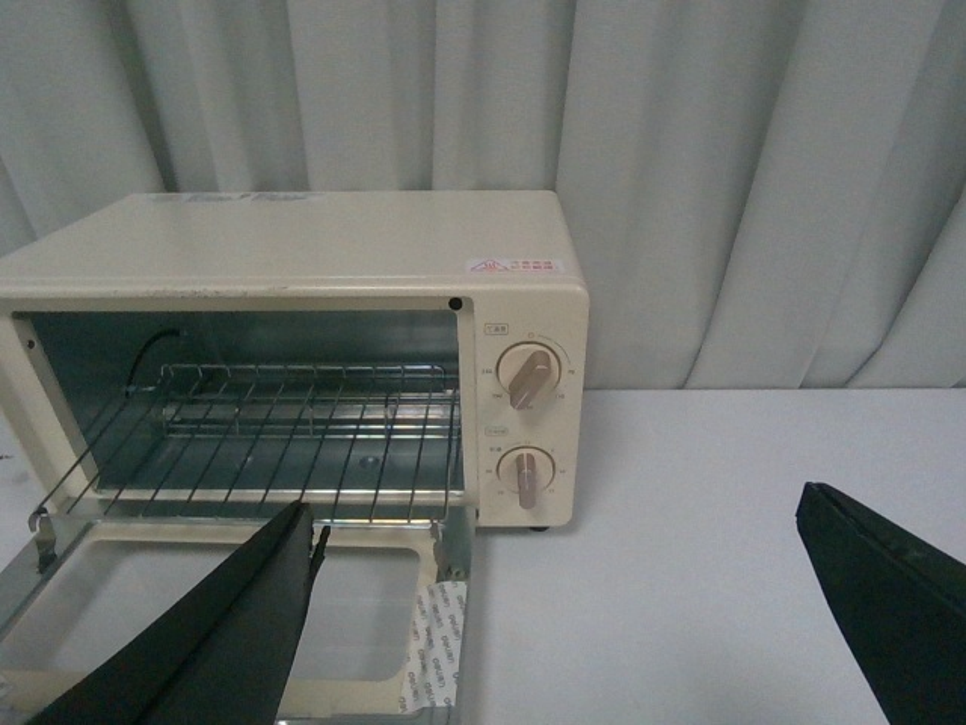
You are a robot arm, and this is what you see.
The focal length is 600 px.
Determine the physical width of the round knob at x=529, y=369.
Looks like 3.5 cm.
